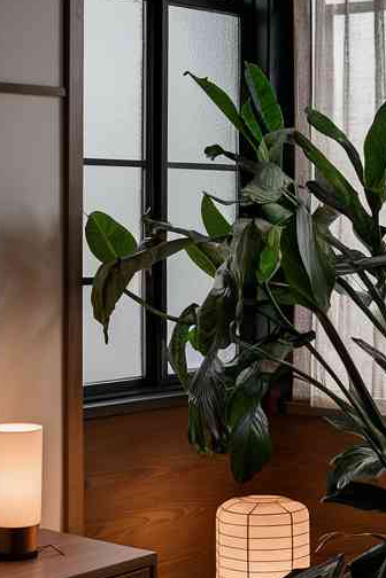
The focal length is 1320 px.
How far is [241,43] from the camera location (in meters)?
4.20

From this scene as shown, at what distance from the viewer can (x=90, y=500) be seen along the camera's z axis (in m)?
3.65

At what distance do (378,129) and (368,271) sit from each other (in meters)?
0.34

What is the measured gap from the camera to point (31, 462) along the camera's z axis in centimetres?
306

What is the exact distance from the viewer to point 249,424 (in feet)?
10.3

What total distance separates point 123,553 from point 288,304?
2.86 feet

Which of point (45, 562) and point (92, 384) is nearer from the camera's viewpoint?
point (45, 562)

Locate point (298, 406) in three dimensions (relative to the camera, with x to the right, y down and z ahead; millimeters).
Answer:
(326, 364, 4104)

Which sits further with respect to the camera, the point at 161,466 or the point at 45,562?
the point at 161,466

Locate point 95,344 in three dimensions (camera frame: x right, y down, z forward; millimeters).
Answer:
(-273, 156, 3750)

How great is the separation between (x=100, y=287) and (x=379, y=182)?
71 centimetres

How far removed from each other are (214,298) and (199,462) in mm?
1107

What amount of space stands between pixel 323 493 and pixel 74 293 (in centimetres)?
115

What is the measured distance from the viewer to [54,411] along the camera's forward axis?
3.41m

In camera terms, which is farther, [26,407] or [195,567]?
[195,567]

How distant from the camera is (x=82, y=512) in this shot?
3.46 m

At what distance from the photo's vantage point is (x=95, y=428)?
3672 millimetres

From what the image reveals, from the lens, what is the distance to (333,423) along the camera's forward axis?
3.39 m

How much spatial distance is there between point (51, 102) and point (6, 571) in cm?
117

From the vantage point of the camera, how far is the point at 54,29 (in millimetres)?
3364

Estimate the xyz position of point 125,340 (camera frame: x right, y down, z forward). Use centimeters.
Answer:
(-19, 15, 385)
